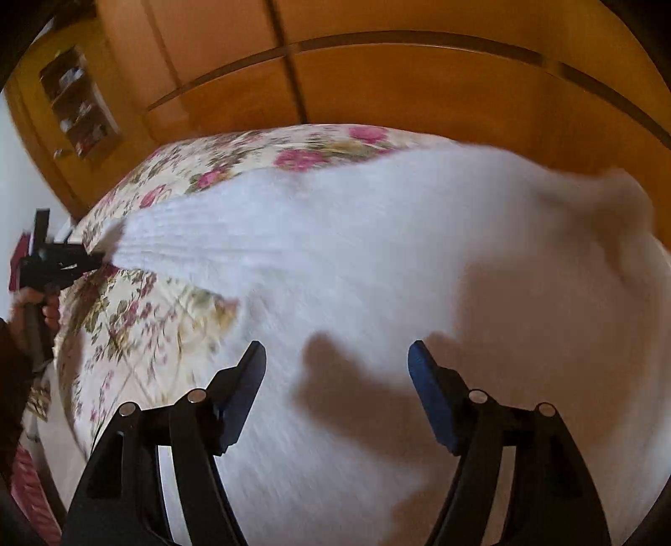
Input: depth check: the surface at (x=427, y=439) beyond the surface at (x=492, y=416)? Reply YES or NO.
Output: YES
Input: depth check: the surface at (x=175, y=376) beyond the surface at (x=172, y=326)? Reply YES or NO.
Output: NO
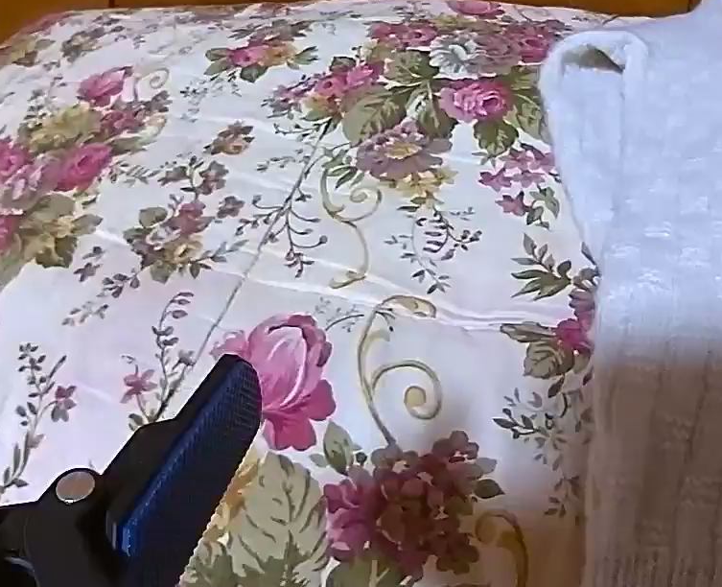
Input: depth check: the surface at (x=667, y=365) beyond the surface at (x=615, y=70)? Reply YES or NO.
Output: NO
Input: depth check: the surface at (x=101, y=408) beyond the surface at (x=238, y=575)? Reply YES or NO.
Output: YES
